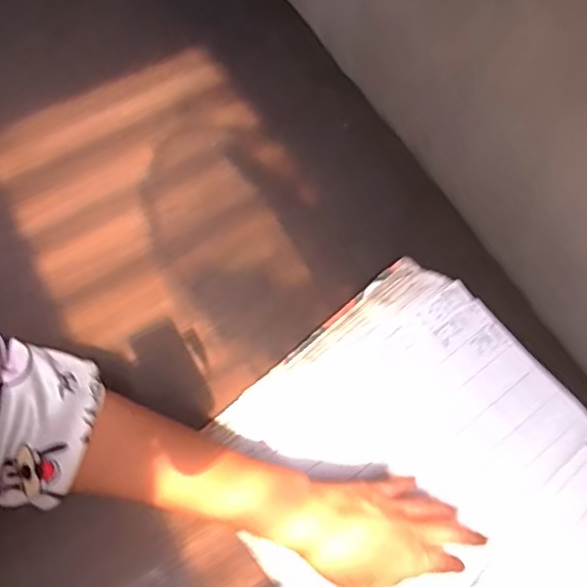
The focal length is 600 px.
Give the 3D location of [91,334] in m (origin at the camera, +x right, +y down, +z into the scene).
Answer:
(-0.203, 0.041, 0.592)

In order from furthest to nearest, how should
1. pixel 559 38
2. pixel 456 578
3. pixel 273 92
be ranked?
pixel 273 92 → pixel 456 578 → pixel 559 38

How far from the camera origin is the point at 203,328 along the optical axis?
61.4cm

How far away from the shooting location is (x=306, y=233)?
66.1 centimetres

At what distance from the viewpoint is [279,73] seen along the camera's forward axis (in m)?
0.747

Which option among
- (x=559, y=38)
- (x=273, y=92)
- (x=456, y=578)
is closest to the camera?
(x=559, y=38)

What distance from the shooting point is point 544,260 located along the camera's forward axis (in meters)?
0.631

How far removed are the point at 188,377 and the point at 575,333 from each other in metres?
0.390

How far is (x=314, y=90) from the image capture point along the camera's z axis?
0.734 meters

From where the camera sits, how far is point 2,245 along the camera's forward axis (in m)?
0.611

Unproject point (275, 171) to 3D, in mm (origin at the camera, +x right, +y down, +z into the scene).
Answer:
(-21, -141, 685)

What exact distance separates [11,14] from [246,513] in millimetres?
661

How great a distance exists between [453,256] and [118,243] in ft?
1.183

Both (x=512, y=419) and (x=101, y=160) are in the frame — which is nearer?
(x=512, y=419)

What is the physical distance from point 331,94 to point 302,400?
373 millimetres

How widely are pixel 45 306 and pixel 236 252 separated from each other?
0.673 feet

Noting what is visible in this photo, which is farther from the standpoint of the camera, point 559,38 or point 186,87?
point 186,87

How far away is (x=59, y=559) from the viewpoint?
21.25 inches

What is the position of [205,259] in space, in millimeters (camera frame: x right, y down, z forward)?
(-95, -37, 635)

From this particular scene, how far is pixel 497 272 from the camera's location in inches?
26.11

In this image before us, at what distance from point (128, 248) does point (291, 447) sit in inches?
10.31

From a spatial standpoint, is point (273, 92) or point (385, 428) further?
point (273, 92)

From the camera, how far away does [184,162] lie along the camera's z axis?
2.192 ft
